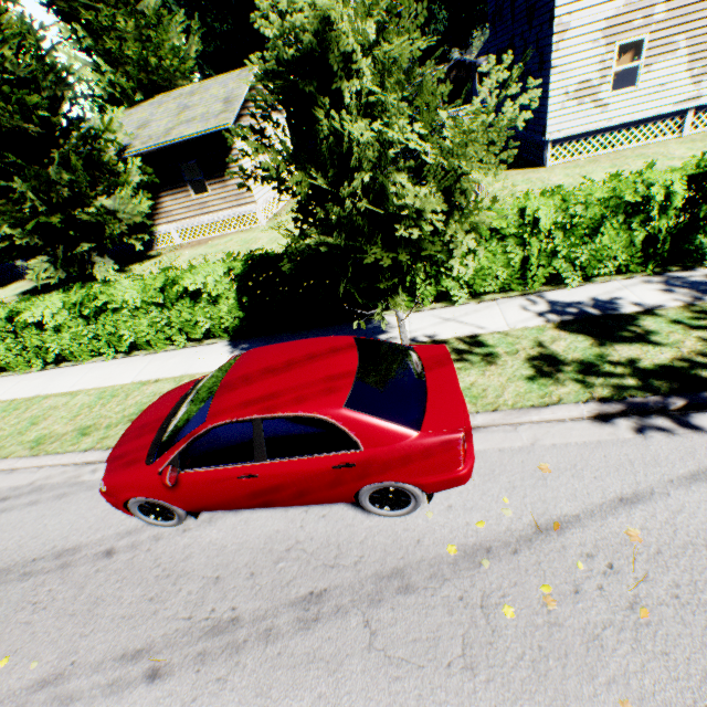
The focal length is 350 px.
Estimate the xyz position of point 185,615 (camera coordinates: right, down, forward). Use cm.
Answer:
(-179, 279, 375)

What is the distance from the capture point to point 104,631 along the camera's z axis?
3812mm

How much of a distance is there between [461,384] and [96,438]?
6.55 metres

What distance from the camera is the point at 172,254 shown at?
57.8 feet

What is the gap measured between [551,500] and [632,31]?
17056 mm

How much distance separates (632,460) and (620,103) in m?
15.9

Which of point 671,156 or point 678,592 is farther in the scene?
point 671,156

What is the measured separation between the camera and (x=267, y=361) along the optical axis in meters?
4.36

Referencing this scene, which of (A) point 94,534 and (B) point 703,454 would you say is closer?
(B) point 703,454

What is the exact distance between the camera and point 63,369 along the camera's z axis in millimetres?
9281

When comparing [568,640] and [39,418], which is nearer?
[568,640]

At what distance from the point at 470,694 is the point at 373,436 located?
6.98ft

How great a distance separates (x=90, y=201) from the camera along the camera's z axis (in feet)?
47.3

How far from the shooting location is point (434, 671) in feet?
9.69

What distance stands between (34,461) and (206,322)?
4.02m

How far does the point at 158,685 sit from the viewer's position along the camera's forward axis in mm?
3307

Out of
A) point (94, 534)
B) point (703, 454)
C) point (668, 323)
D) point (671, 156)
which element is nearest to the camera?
point (703, 454)

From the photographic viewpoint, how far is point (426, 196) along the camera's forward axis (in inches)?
136

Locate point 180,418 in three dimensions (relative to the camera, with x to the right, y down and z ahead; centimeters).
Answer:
(-220, 82, 450)

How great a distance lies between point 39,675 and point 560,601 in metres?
5.18

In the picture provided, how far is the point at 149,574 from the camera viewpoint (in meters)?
4.22

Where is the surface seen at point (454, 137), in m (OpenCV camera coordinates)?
(1.06, -2.27, 3.71)

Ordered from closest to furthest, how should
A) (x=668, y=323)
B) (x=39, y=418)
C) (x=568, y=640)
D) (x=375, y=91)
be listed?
1. (x=568, y=640)
2. (x=375, y=91)
3. (x=668, y=323)
4. (x=39, y=418)
